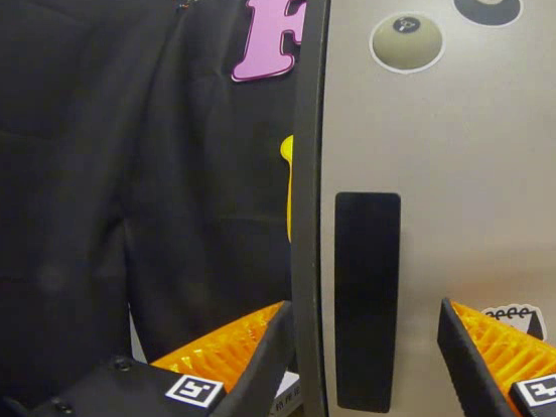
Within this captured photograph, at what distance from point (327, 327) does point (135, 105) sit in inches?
35.73

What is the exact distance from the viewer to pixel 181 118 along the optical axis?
796 mm

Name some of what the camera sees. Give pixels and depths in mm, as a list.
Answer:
- shoe cabinet door [547,202]: 123 mm
- black handle [367,301]: 165 mm

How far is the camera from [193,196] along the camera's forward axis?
75.5 cm

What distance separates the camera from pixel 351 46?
6.70 inches

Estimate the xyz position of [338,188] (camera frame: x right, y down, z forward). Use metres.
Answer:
(0.032, -0.012, 0.173)

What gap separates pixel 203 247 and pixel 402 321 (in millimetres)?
621

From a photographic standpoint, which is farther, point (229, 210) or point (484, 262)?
point (229, 210)

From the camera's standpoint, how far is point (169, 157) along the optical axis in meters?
0.798

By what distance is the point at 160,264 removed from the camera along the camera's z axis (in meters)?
0.795

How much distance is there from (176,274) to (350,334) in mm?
672

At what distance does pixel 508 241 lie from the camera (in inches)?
5.27

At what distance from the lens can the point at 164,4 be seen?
91.7 cm

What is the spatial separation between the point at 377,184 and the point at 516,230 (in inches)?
3.06

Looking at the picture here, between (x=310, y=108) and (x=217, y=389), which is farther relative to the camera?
(x=310, y=108)

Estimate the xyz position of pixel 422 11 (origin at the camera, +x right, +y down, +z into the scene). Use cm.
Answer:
(7.8, -13.5, 14.9)

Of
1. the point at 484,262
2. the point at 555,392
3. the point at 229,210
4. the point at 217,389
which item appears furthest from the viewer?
the point at 229,210

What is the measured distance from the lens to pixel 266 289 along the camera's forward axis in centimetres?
65.7
